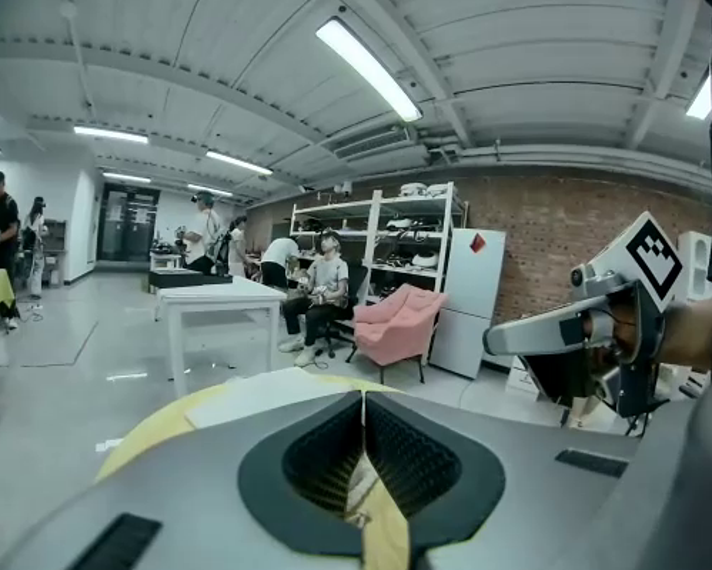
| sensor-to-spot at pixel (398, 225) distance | 274 cm |
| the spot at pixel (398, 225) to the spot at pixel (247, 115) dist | 290 cm |
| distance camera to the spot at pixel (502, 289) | 245 cm |
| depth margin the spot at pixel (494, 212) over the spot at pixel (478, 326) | 52 cm |
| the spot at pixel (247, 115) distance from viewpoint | 265 cm |
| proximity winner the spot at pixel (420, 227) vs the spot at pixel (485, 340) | The spot at pixel (485, 340) |
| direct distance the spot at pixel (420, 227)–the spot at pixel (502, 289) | 134 cm |
